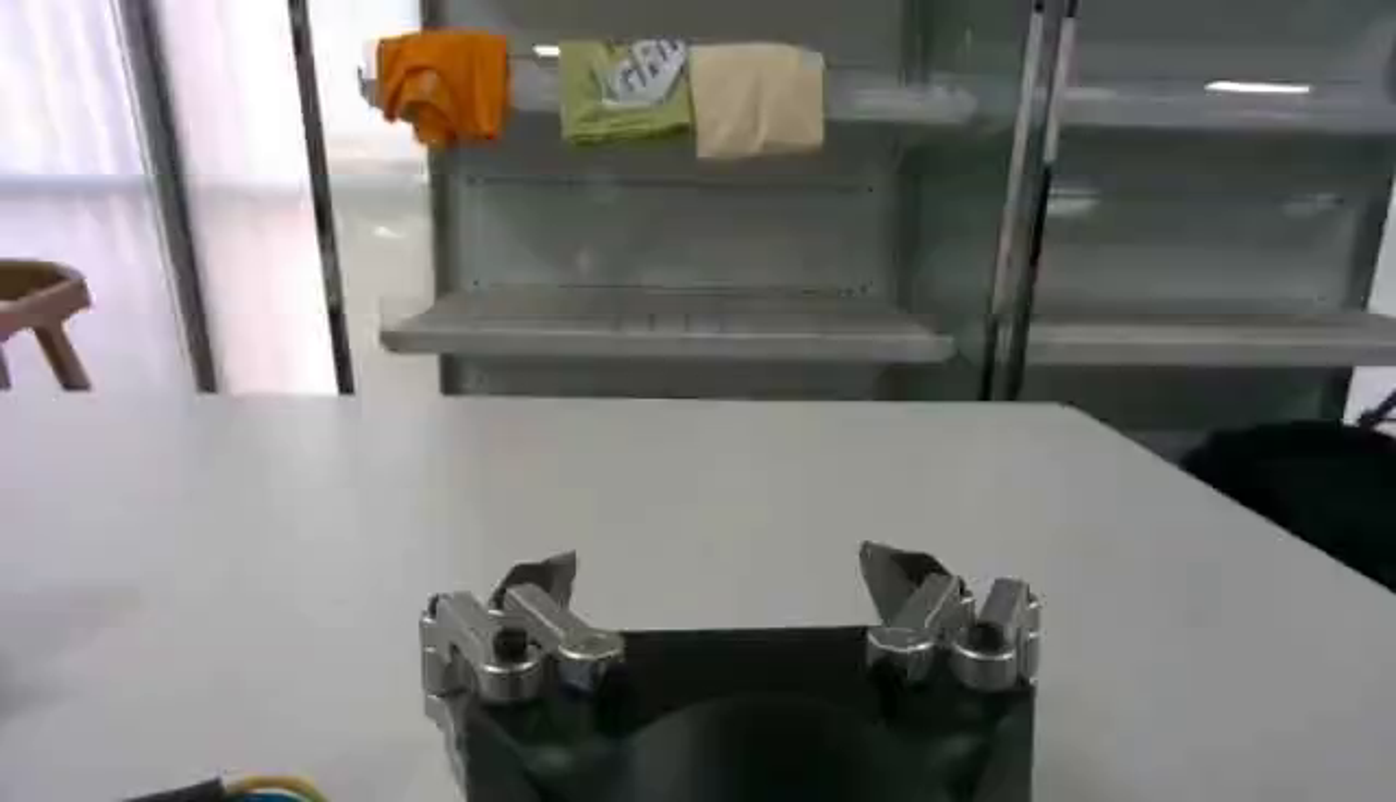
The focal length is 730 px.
Question: Test: the cloth seen at (757, 81) width greater than 10 cm? Write 1 for yes and 0 for no.
Answer: 1

